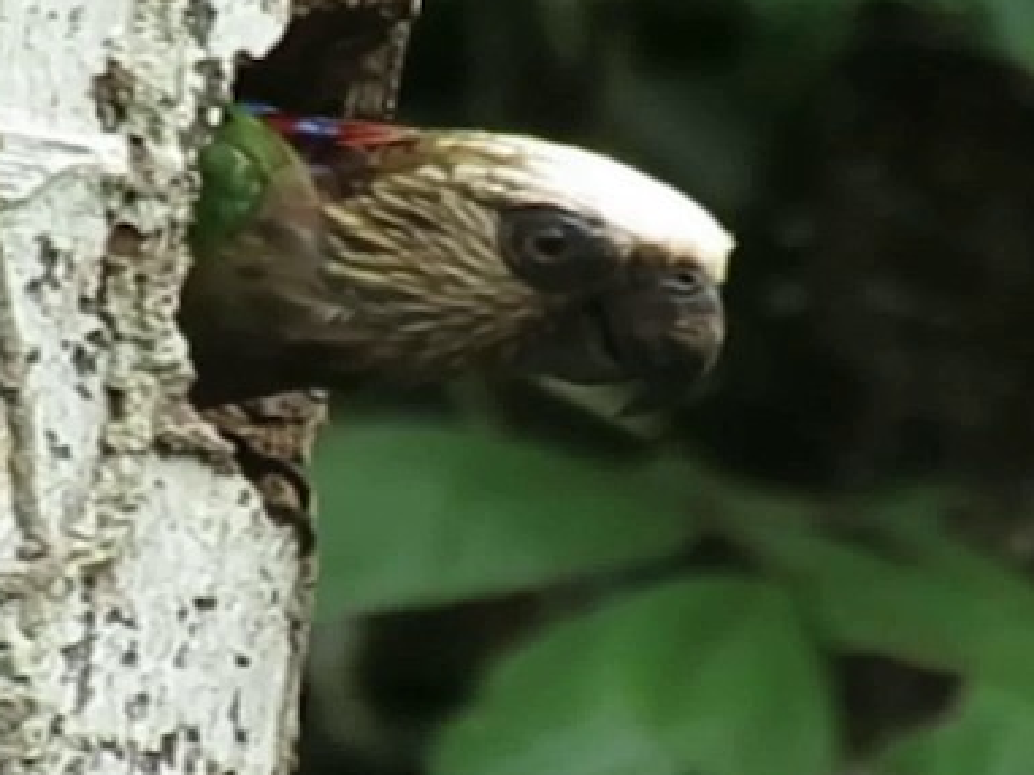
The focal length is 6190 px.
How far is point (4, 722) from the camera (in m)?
0.69
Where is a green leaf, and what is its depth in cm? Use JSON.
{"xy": [967, 621], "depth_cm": 88.1}
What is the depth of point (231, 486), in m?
0.73
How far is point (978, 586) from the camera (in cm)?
90.3
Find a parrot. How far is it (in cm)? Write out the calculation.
Location: (437, 261)
Endpoints: (188, 245), (724, 277)
Size in the image = sqrt((724 - 188)^2 + (277 - 245)^2) = 537 px
Actual size ≈ 6.7 cm
Distance = focal length * actual size / size in the image = 6190 * 6.7 / 537 = 77.2 cm
